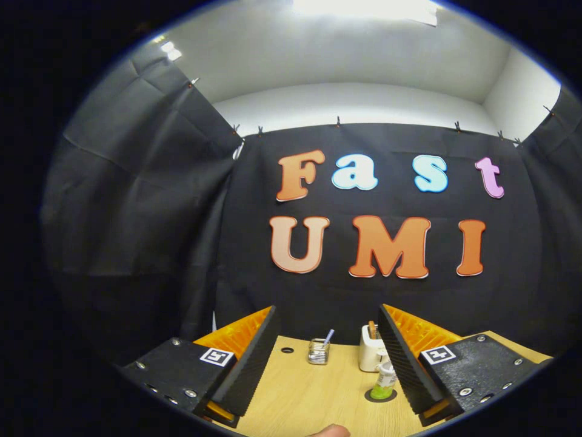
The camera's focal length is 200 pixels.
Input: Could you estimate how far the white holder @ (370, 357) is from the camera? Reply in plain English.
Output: The white holder @ (370, 357) lies at roughly 413 mm from the camera.
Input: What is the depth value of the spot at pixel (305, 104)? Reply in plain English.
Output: Seen from the camera, the spot at pixel (305, 104) lies at a depth of 1544 mm.
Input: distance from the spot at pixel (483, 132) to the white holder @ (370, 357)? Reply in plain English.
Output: The segment joining the spot at pixel (483, 132) and the white holder @ (370, 357) has a length of 2028 mm.
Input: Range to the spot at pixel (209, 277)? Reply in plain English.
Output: The camera's distance to the spot at pixel (209, 277) comes out to 924 mm.
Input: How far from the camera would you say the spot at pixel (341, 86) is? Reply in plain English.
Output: From the look of it, the spot at pixel (341, 86) is 1516 mm from the camera.
